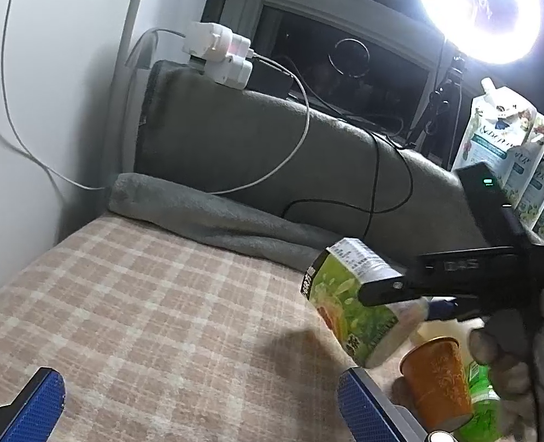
In this image, point (407, 166) is behind point (90, 373) by roughly 22.8 cm.
The image puts point (183, 254) at a depth of 38.3 cm.
From the viewpoint of this photo, point (135, 391) is 20.0 cm away.
Of point (131, 74) and point (11, 264), the one farther from the camera is point (131, 74).
